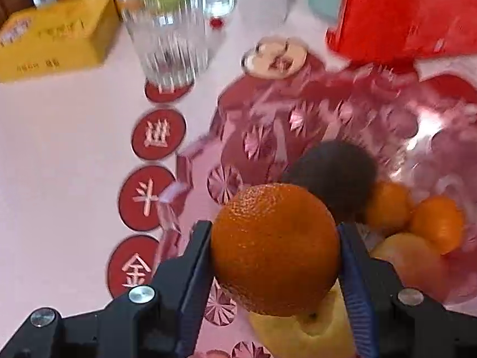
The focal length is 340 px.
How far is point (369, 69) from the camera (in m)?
0.27
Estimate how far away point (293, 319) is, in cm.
16.4
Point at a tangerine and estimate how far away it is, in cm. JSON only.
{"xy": [274, 235], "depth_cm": 9.5}
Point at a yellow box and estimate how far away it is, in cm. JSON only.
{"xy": [67, 35], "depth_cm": 33.8}
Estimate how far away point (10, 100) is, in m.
0.34
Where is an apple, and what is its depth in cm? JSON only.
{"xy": [422, 268], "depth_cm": 18.3}
